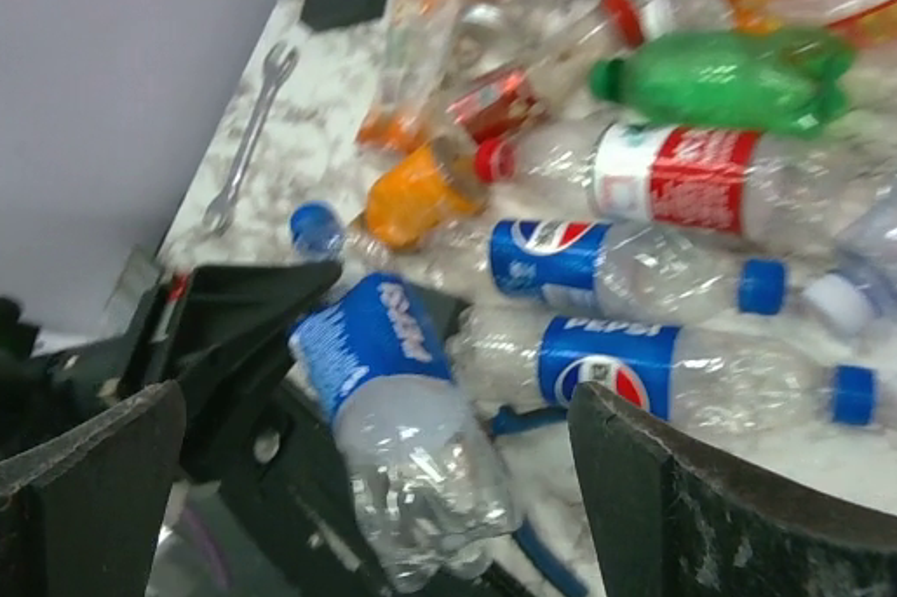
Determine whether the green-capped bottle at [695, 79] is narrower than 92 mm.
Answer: Yes.
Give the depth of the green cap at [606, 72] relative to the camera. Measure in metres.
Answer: 0.459 m.
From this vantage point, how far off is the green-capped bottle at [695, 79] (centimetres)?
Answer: 39.6 cm.
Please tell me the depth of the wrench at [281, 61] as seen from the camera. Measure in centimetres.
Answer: 74.9 cm.
